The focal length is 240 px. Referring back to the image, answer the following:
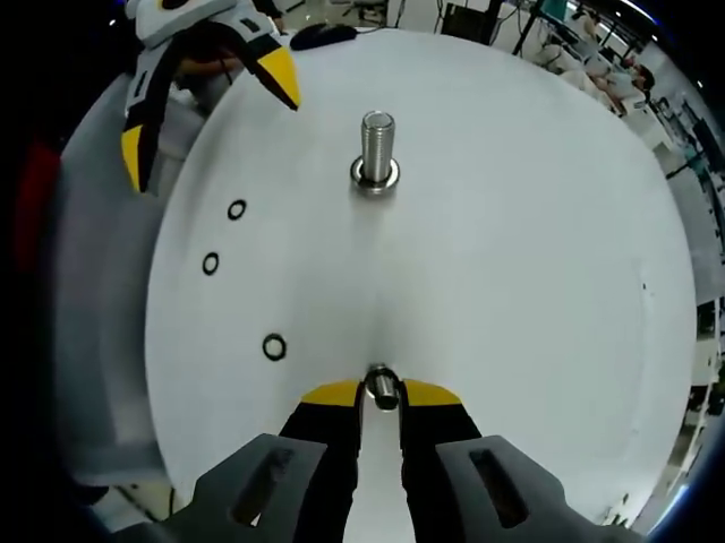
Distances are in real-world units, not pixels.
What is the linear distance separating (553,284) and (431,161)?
5.87 inches

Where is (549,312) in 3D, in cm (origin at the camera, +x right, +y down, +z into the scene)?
(14.8, 2.9, 15.6)

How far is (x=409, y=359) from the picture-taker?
0.494ft

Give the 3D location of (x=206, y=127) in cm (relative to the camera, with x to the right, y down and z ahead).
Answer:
(-20.3, -18.6, 20.2)

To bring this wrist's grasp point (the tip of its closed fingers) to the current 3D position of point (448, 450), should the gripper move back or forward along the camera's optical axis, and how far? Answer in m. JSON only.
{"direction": "back", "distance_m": 0.072}

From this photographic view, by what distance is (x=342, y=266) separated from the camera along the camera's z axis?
0.537 ft

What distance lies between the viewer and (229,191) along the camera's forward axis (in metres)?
0.179

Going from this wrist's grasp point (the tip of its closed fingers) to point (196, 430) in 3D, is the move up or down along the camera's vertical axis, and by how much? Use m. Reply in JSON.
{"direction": "down", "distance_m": 0.071}

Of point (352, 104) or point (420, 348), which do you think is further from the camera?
point (352, 104)

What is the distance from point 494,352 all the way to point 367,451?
0.376ft

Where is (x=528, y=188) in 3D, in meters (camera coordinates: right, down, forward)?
(0.149, -0.084, 0.180)

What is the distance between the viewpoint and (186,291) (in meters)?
0.160

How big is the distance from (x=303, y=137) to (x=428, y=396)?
22.3 centimetres

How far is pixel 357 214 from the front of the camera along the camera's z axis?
0.172 meters

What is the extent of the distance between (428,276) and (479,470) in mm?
129

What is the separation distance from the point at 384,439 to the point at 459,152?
0.241 m

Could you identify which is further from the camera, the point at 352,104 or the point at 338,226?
the point at 352,104

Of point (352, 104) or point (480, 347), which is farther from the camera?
point (352, 104)

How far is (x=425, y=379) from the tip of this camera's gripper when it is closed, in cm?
4.0

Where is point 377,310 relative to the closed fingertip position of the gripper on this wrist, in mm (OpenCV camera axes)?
(1, -40, 32)

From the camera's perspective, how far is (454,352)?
151 millimetres

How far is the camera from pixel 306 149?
0.612ft

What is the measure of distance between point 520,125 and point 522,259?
18.0 centimetres

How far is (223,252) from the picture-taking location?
0.166 metres

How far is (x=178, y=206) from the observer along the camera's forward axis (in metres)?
0.178
